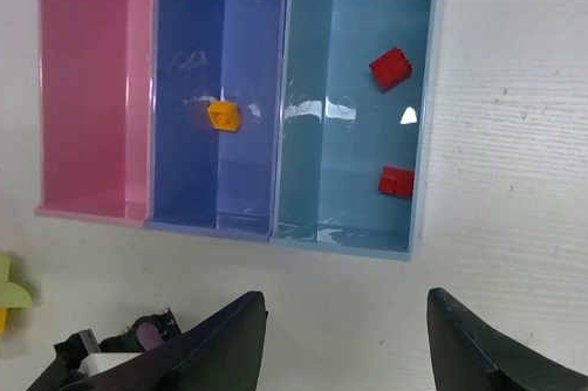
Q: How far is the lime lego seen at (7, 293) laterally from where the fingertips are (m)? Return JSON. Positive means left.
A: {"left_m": 0.258}
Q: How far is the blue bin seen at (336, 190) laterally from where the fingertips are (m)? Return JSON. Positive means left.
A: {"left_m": 0.010}
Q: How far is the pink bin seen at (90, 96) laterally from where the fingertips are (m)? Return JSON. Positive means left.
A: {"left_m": 0.169}
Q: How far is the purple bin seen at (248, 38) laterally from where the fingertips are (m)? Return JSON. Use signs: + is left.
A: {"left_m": 0.068}
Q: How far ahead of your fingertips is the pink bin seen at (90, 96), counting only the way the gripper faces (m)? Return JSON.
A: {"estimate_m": 0.181}
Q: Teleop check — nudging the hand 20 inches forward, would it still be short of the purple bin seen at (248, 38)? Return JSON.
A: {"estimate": false}
